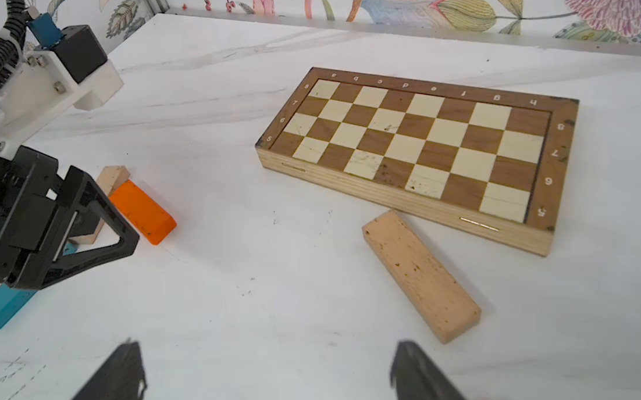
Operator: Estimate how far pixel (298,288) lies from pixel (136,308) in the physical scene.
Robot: 14.3 centimeters
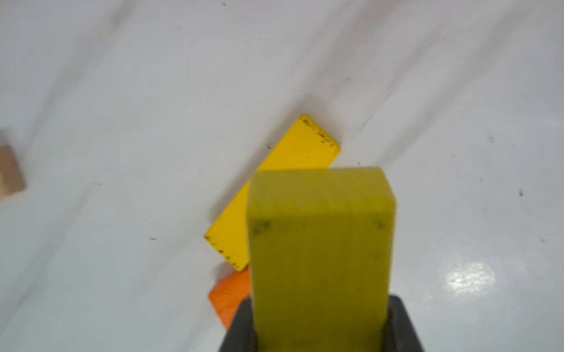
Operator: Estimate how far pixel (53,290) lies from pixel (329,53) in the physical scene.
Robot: 23.1 centimeters
